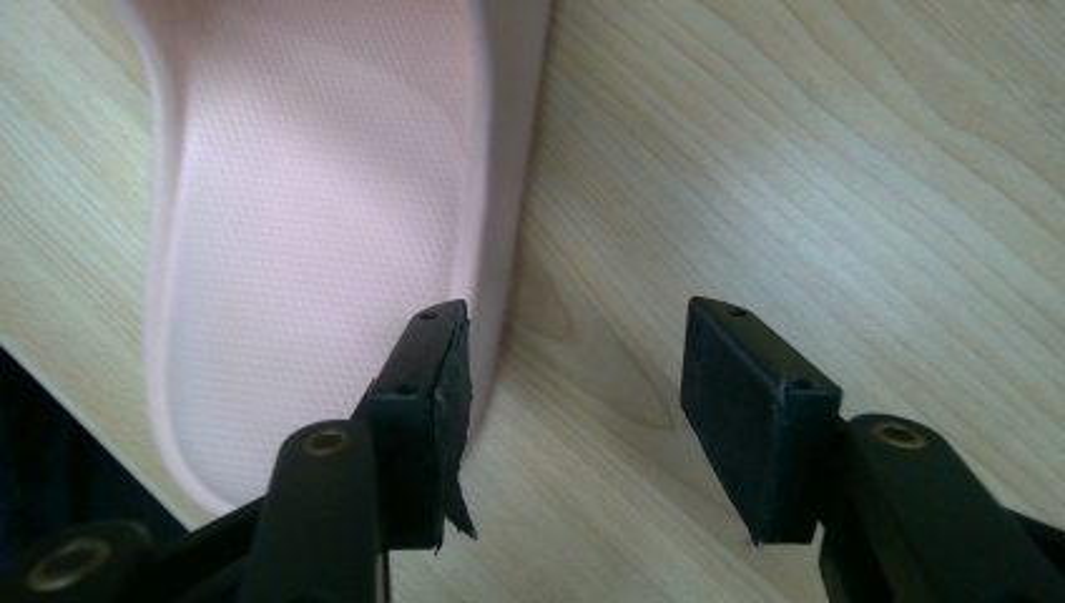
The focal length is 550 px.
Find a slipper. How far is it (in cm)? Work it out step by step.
Position in the image: (345, 106)
Opposite edges: (151, 257), (511, 257)
Span in the image = 511 − 151 = 360 px
Real span ≈ 8.9 cm
Depth = focal length × real span / span in the image = 550 × 8.9 / 360 = 13.6 cm
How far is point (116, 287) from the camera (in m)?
0.160
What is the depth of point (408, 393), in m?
0.073
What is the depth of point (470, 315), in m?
0.134
